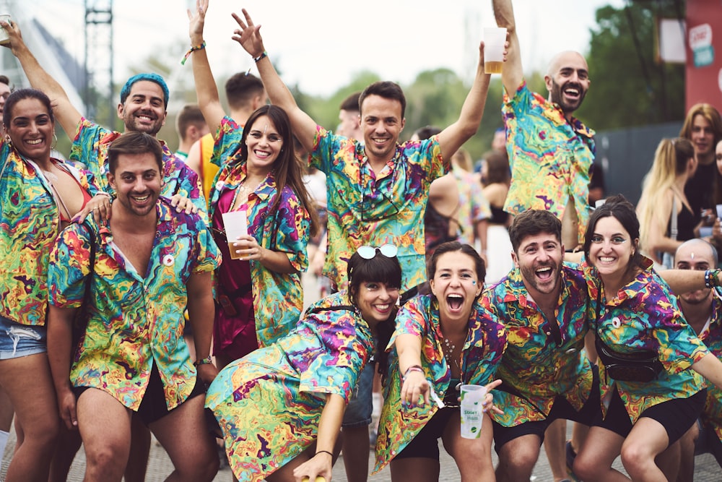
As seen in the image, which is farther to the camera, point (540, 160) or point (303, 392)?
point (540, 160)

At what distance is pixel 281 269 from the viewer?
428cm

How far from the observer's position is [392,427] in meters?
3.91

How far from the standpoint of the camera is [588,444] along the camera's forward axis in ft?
13.5

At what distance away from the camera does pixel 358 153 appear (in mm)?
4582

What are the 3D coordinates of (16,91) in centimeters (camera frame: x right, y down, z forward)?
(-171, -74, 395)

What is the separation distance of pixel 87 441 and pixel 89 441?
0.01 m

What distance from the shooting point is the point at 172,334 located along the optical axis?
12.3 ft

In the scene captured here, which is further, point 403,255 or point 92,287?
point 403,255

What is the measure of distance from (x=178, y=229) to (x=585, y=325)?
7.04ft

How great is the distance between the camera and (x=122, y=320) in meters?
3.63

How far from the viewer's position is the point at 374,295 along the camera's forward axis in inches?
156

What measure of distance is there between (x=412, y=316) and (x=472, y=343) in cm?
32

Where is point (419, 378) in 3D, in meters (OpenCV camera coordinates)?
(0.25, 0.60, 3.44)

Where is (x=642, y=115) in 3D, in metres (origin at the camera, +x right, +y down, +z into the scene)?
(9.72, -4.33, 27.30)

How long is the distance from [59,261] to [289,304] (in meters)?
1.27

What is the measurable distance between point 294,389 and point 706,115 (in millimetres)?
4339

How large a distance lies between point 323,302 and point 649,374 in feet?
5.49

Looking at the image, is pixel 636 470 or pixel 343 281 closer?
pixel 636 470

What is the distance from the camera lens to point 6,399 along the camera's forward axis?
429cm

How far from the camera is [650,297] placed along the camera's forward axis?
3.95 meters
